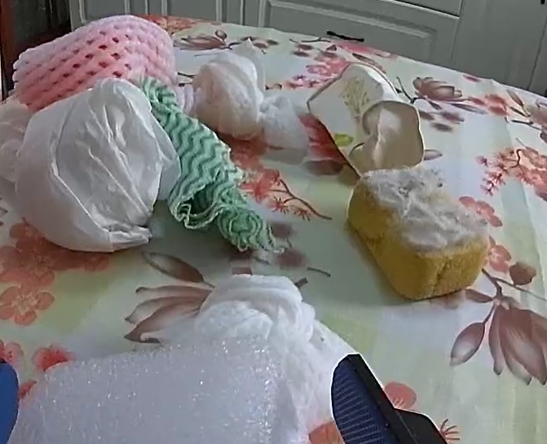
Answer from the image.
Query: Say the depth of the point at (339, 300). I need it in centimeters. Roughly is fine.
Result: I'd estimate 22 centimeters.
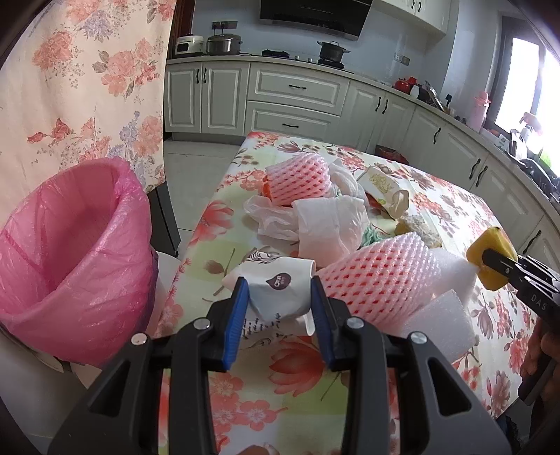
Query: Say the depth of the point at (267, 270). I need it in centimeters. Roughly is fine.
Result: I'd estimate 13 centimeters.
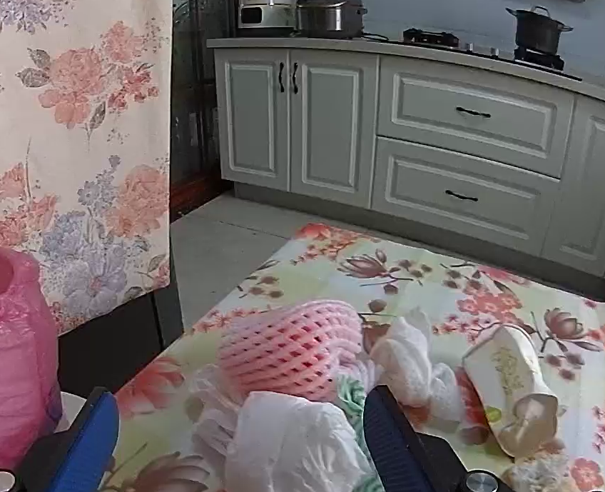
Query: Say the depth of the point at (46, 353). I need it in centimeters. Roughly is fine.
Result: I'd estimate 29 centimeters.
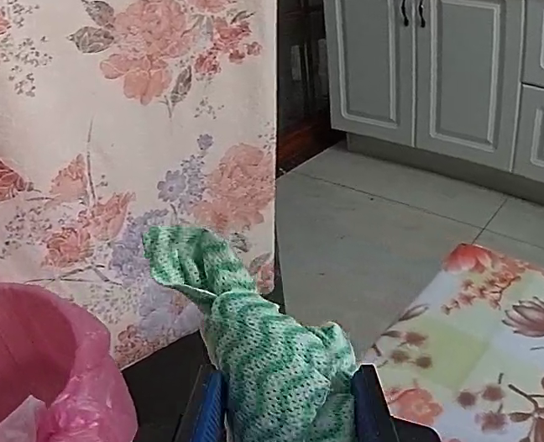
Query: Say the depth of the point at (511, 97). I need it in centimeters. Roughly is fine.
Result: I'd estimate 150 centimeters.
